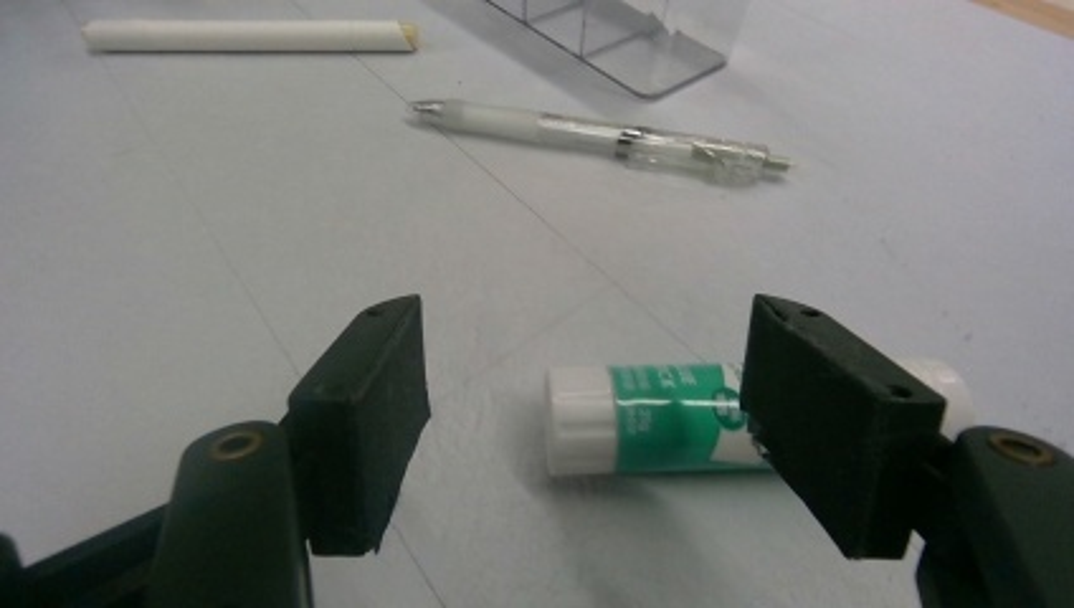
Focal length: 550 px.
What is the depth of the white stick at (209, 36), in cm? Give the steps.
Physical size ≈ 14.6 cm
Edges: (84, 36), (416, 36)
Apparent size = 416 - 84 = 332 px
Depth = focal length · physical size / apparent size = 550 · 14.6 / 332 = 24.2 cm
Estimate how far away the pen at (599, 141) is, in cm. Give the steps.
Physical size ≈ 14.2 cm
Edges: (420, 115), (783, 169)
Apparent size = √((783 - 420)² + (169 - 115)²) = 367 px
Depth = focal length · physical size / apparent size = 550 · 14.2 / 367 = 21.3 cm
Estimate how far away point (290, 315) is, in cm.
16.5
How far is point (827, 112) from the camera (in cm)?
23.7
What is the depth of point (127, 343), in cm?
15.7
